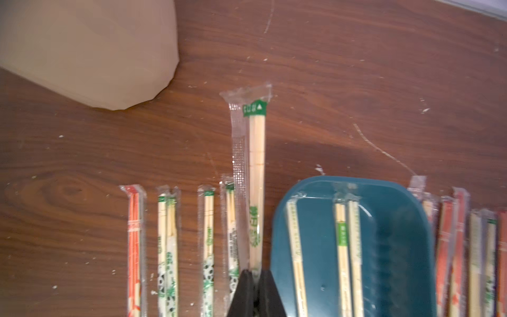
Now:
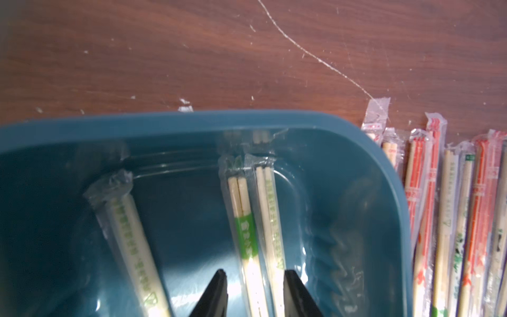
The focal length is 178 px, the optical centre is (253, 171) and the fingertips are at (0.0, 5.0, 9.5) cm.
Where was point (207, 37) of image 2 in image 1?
[331, 139]
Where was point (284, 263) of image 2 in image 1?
[361, 255]
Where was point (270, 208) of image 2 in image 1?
[355, 222]
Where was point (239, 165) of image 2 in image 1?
[341, 198]
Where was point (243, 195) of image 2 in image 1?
[342, 213]
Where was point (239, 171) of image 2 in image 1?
[341, 201]
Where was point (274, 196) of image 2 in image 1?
[358, 217]
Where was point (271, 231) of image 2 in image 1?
[355, 234]
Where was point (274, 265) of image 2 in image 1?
[355, 254]
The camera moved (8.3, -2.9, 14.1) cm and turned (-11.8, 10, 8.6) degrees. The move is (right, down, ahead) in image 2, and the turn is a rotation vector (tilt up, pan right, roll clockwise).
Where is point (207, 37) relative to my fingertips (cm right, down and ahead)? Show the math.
Match in image 1: (331, 139)
Lens distortion: small
Corrected for the turn = (331, 139) rotated by (11.8, -10, -8.6) degrees = (292, 93)
Parallax in x = 292 - 207 = 85 px
Pixels from centre = 292 - 253 = 39 px
Depth = (focal length * move right - pixels from centre * move ahead) / parallax = (178 * 8.3 - 39 * 14.1) / 85 = (1477.4 - 549.9) / 85 = 927.5 / 85 = 10.9 cm
Right of the camera: about -2.8 cm
Down from the camera: about -7.7 cm
From the fingertips = (right, down, depth) - fingertips = (-2.8, -7.7, 10.9) - (0.0, 5.0, 9.5) = (-2.8, -12.7, 1.4) cm
Between the fingers? no
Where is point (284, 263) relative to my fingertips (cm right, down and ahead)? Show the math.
Match in image 1: (361, 255)
Lens distortion: small
Corrected for the turn = (361, 255) rotated by (11.8, -10, -8.6) degrees = (324, 197)
Parallax in y = 197 - 263 = -66 px
Pixels from centre = 197 - 171 = 26 px
Depth = (focal length * move down - pixels from centre * move ahead) / parallax = (178 * (-2.9) - 26 * 14.1) / (-66) = (-516.2 - 366.6) / (-66) = -882.8 / (-66) = 13.4 cm
Right of the camera: about 2.3 cm
Down from the camera: about 6.5 cm
From the fingertips = (right, down, depth) - fingertips = (2.3, 6.5, 13.4) - (0.0, 5.0, 9.5) = (2.3, 1.5, 3.9) cm
Between the fingers? no
